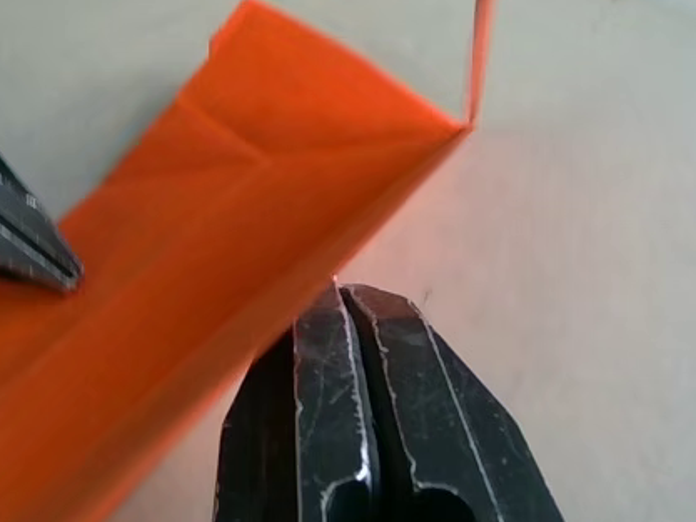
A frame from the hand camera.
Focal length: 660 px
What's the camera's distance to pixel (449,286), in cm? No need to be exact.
15 cm
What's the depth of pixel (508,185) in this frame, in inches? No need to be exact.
7 in
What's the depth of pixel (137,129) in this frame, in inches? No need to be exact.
8 in
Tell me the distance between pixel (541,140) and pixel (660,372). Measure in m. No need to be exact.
0.07 m
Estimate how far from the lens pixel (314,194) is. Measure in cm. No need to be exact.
17 cm
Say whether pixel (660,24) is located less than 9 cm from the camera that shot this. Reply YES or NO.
NO
